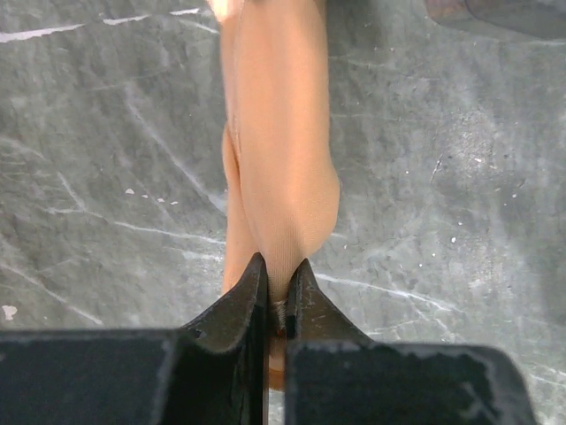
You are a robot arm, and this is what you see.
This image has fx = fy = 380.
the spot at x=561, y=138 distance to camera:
215 millimetres
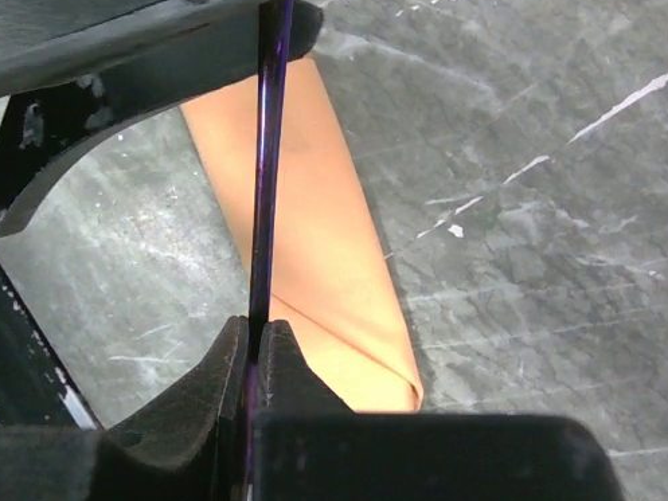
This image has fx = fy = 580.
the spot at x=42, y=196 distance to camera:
181 millimetres
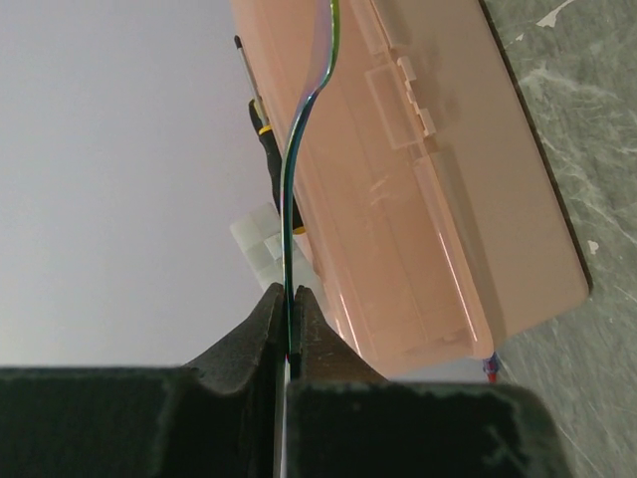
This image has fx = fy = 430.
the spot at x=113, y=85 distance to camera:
550 millimetres
